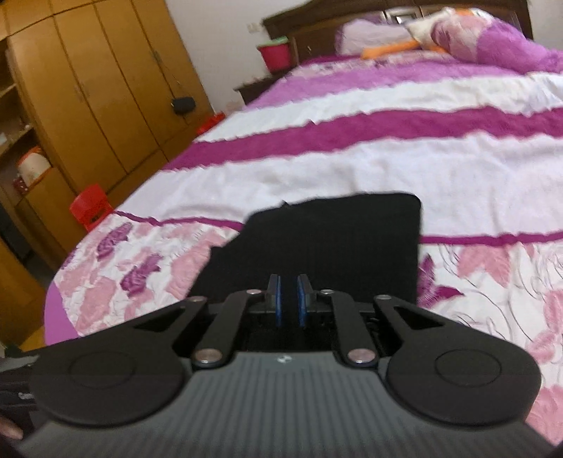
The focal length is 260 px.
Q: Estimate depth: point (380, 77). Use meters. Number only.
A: 0.813
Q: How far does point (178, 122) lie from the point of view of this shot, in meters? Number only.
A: 2.163
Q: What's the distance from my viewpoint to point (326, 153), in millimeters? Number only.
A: 457
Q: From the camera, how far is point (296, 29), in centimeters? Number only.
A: 166.1
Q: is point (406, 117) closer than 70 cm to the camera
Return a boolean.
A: True
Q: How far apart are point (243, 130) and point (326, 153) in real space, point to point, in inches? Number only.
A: 17.8
